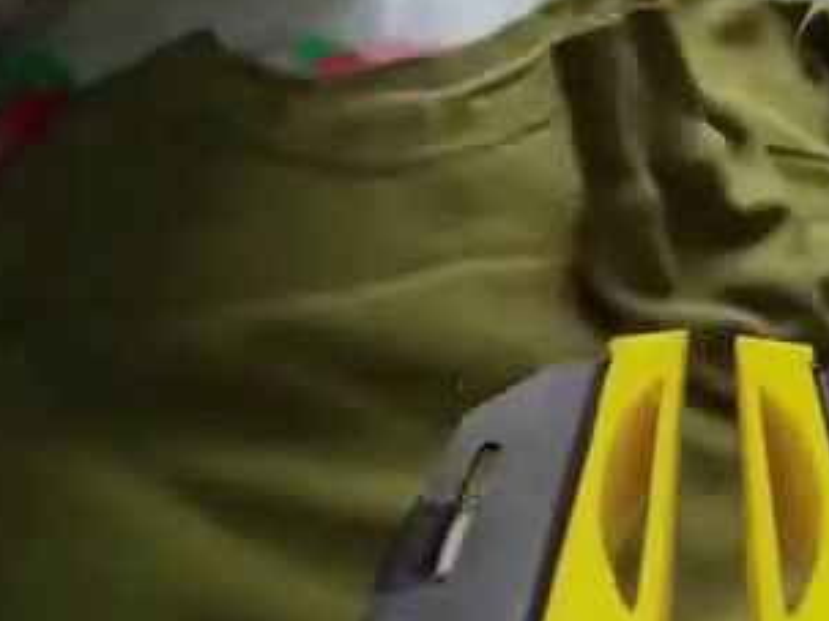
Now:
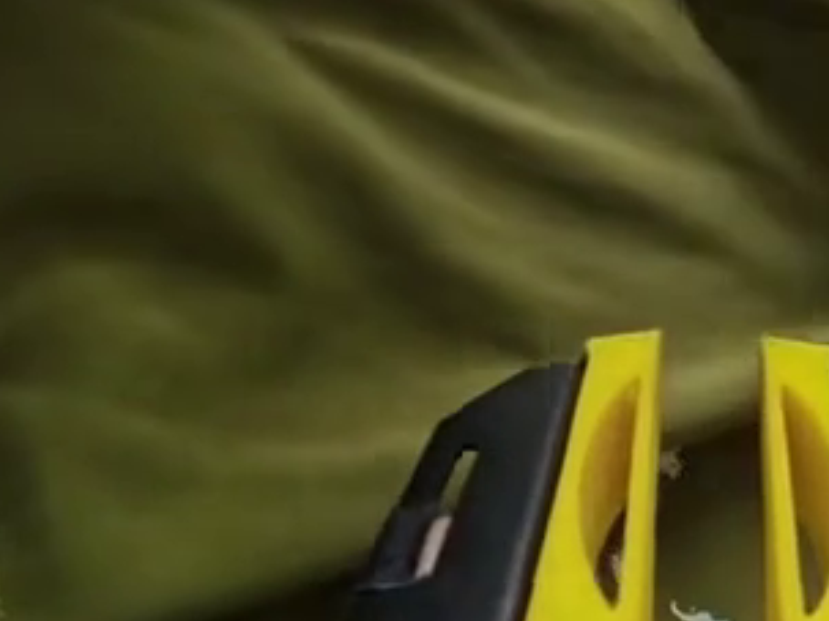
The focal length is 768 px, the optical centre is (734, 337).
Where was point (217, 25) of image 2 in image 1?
[97, 507]
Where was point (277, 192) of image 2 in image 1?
out of view
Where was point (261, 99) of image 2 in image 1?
[159, 584]
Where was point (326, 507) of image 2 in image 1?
out of view
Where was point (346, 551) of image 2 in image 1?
out of view
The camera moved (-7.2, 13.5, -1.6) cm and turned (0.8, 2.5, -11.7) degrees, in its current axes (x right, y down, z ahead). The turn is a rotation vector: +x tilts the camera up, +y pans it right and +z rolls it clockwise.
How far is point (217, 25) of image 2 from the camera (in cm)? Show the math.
In image 1: (97, 507)
Lens distortion: too large to triangulate
Estimated depth ≈ 23.9 cm
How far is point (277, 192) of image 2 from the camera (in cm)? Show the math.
In image 1: out of view, so can't triangulate
Estimated depth ≈ 23.7 cm
